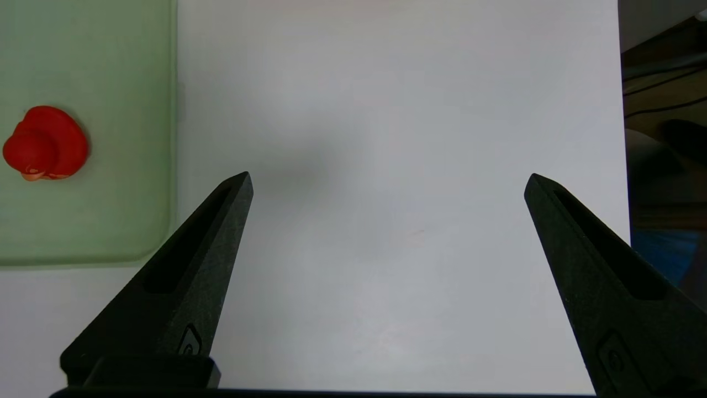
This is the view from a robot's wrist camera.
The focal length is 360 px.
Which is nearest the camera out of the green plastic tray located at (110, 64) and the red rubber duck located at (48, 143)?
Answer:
The red rubber duck.
